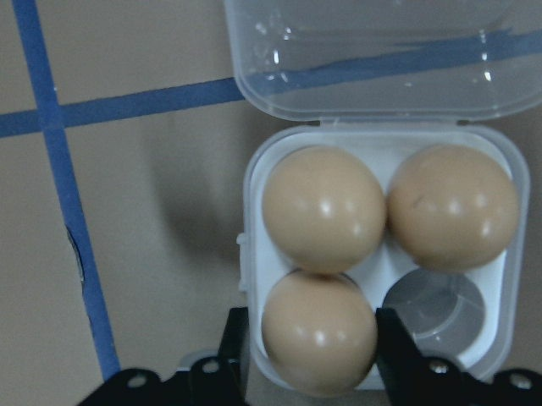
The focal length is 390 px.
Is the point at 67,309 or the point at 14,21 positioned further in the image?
the point at 67,309

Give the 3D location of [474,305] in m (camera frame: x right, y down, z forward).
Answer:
(0.082, 0.042, 0.160)

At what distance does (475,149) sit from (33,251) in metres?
0.19

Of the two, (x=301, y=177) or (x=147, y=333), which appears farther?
(x=147, y=333)

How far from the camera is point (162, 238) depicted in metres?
0.18

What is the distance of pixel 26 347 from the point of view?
0.631 feet

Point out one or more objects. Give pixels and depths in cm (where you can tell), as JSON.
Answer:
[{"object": "clear lid", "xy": [380, 59]}, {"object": "egg tray", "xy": [434, 306], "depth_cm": 17.5}]

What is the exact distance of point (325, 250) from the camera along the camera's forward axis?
122mm

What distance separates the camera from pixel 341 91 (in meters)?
0.17

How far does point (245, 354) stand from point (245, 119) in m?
0.10

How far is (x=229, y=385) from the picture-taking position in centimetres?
10.3

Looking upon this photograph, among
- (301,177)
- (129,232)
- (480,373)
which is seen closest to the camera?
(301,177)

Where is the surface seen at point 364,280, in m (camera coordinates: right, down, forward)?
(0.035, 0.030, 0.153)

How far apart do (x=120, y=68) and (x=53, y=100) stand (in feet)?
0.11

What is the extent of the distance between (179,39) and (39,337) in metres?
0.16

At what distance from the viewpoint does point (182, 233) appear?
18.2cm

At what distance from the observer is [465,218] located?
4.65 inches

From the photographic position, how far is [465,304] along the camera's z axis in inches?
6.49
